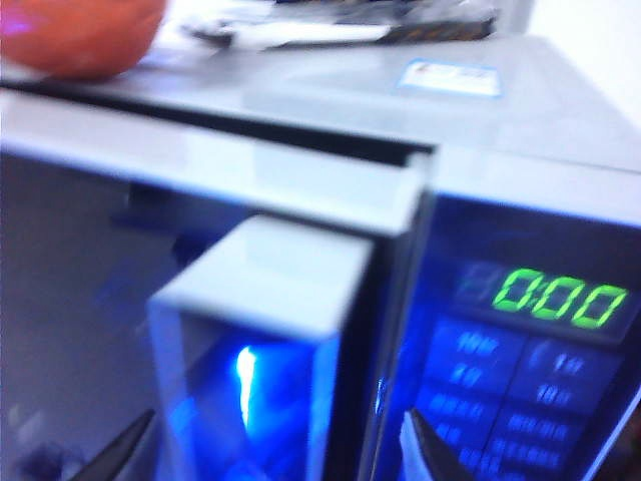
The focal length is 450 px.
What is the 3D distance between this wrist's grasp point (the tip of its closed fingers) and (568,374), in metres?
0.095

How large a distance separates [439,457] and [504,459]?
10.4 cm

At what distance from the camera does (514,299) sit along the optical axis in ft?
0.439

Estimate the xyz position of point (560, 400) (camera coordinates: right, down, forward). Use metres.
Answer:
(0.075, 0.052, 0.147)

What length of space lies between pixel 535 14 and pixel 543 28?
0.015m

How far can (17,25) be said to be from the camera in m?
0.141

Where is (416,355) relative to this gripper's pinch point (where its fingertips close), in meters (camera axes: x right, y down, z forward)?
(0.039, 0.002, 0.059)

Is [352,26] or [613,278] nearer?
[613,278]

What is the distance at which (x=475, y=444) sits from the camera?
0.550 feet

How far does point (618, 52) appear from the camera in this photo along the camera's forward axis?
429 millimetres

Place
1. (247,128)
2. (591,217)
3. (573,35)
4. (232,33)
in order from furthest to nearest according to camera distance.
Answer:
(573,35) → (232,33) → (247,128) → (591,217)

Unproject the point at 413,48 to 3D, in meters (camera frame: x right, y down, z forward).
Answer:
(0.054, -0.119, 0.287)

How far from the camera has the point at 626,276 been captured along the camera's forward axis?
121 mm

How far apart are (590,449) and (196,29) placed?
25.8cm

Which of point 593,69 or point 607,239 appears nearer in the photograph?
point 607,239

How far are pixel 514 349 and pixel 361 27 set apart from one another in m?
0.208

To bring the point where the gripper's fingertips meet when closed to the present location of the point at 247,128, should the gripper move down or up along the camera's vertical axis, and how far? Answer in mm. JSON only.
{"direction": "up", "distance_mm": 76}

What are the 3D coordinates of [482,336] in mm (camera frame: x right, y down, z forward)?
(49, 31, 144)

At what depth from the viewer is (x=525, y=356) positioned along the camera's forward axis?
0.468 ft

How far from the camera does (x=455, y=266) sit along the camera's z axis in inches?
5.28

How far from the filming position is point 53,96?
0.167 meters

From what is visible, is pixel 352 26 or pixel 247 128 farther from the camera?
pixel 352 26

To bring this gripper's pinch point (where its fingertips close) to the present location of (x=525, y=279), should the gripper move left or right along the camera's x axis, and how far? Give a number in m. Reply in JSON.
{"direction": "right", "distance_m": 0.065}

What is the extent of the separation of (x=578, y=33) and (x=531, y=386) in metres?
0.411

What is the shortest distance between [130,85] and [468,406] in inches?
6.77

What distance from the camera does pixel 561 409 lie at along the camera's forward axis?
14.8 cm

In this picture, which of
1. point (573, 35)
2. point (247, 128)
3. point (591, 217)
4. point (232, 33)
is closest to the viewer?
point (591, 217)
